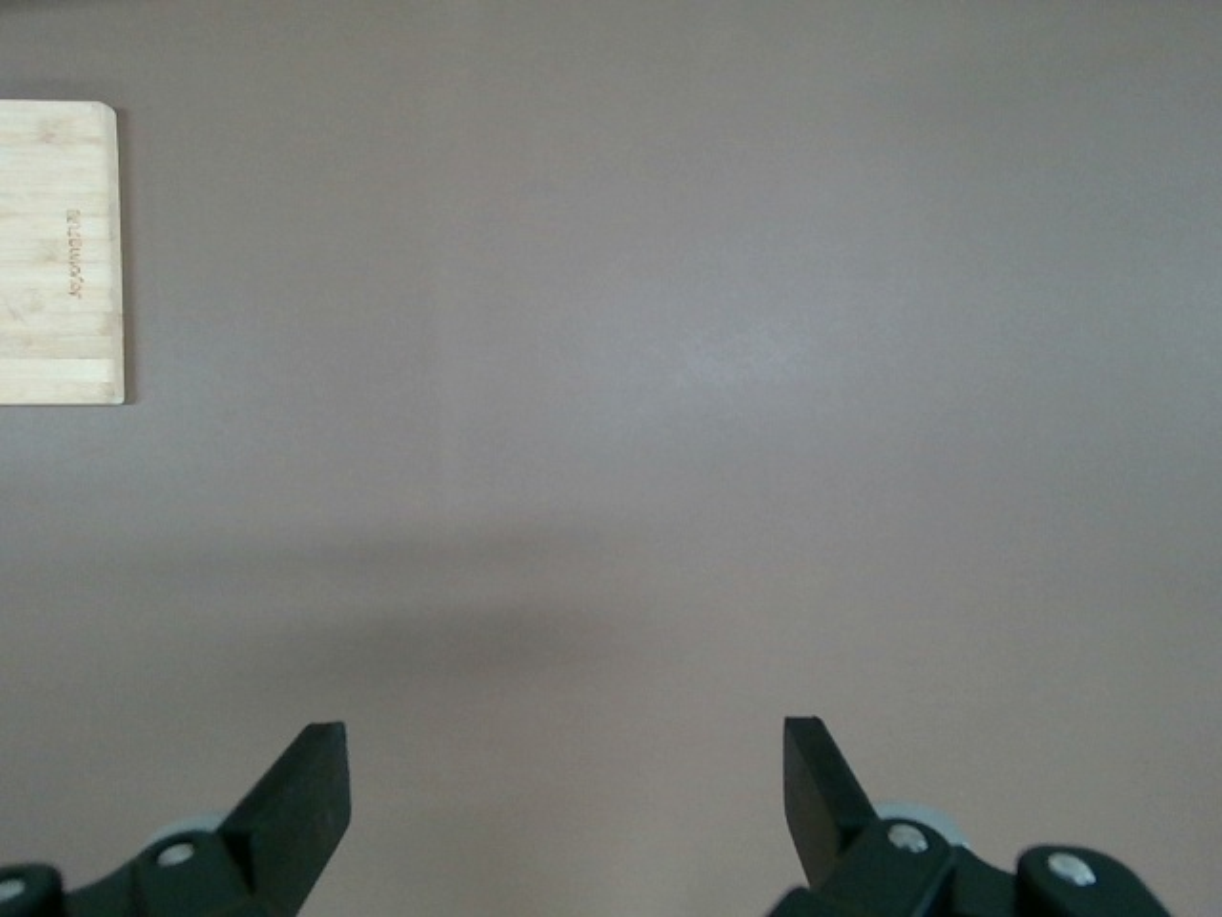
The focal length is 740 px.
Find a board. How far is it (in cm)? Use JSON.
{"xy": [62, 266], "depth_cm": 59.1}
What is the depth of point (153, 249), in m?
0.602
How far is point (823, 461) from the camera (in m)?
0.617
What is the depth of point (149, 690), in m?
0.621
